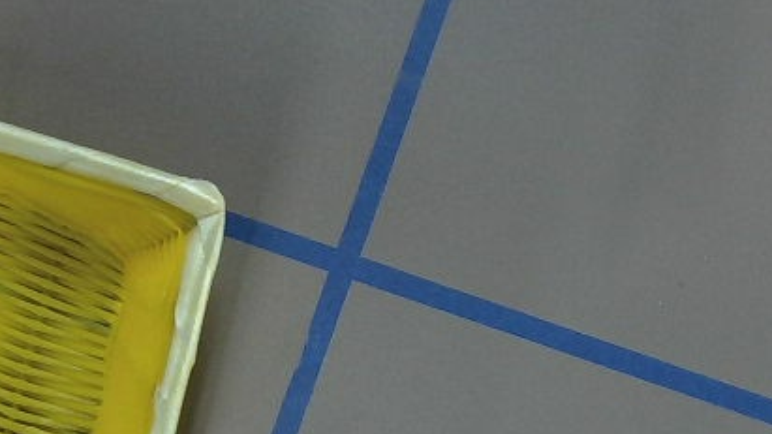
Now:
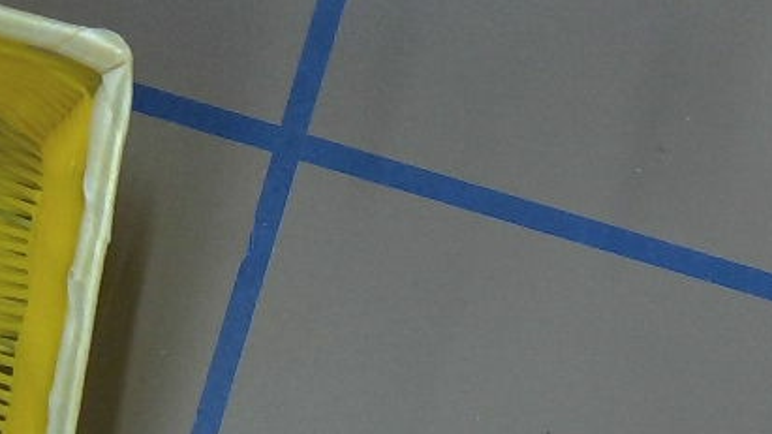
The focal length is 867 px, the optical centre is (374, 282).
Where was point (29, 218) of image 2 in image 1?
[108, 326]
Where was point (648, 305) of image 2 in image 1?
[665, 425]
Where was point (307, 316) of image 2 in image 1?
[351, 422]
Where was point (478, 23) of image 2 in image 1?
[520, 164]
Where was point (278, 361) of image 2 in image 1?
out of view
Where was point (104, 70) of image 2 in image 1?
[201, 216]
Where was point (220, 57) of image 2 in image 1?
[286, 184]
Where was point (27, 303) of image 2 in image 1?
[101, 403]
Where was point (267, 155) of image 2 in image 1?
[323, 273]
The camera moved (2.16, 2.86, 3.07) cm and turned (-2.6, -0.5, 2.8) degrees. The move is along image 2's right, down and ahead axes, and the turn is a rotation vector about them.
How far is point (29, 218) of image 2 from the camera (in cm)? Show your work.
Same point in image 1: (108, 326)
Lens distortion: small
With the camera's turn undone = (108, 326) rotated by (2.6, 0.5, -2.8) degrees = (118, 299)
Shift in x = 118 − 29 = 89 px
Pixels from centre = 118 − 374 = -256 px
Depth = (focal length × move right − pixels from centre × move ahead) / shift = (867 × 2.16 − (-256) × 3.07) / 89 = (1872.72 − (-785.92)) / 89 = 2658.64 / 89 = 29.9 cm
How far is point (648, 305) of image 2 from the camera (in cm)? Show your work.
Same point in image 1: (665, 425)
Lens distortion: small
With the camera's turn undone = (665, 425) rotated by (2.6, 0.5, -2.8) degrees = (677, 371)
Shift in y = 371 − 305 = 66 px
Pixels from centre = 371 − 282 = 89 px
Depth = (focal length × move down − pixels from centre × move ahead) / shift = (867 × 2.86 − 89 × 3.07) / 66 = (2479.62 − 273.23) / 66 = 2206.39 / 66 = 33.4 cm
